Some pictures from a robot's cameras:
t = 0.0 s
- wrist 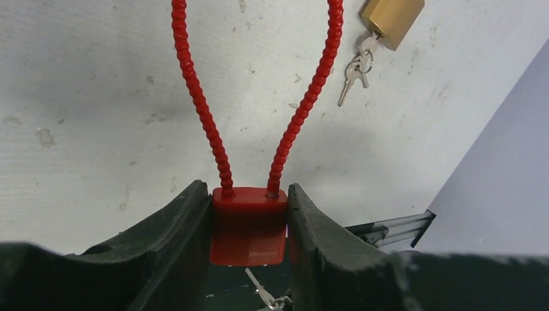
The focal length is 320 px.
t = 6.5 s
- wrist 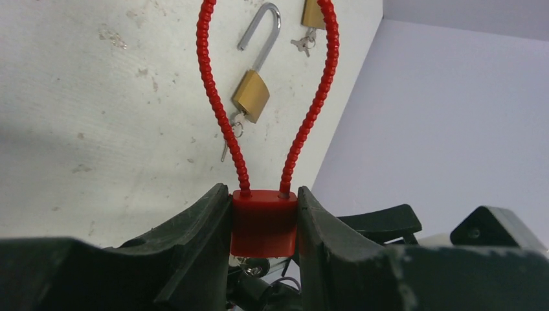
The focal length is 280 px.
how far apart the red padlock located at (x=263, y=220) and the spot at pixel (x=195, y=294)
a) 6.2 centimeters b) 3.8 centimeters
a
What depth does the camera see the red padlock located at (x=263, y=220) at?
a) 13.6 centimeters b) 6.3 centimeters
a
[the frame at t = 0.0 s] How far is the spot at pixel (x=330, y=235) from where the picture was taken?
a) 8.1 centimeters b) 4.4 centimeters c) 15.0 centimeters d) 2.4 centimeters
a
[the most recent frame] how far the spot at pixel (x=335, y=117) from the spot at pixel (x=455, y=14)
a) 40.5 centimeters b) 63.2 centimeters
a
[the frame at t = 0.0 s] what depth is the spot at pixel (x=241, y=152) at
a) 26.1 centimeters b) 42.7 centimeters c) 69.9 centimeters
a
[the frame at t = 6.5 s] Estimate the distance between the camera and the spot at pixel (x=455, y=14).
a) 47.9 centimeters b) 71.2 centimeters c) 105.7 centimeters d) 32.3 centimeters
b
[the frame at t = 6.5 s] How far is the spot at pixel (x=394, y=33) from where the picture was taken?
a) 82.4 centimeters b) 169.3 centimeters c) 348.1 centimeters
a
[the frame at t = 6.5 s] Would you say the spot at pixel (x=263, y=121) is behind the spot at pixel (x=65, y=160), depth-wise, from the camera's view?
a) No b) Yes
b
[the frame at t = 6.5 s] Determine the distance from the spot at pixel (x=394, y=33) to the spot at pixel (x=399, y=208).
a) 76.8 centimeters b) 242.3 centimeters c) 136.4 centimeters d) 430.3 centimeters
a
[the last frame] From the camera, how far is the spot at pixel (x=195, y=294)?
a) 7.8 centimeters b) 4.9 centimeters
a
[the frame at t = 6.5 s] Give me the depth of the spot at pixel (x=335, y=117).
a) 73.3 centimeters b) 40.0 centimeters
a
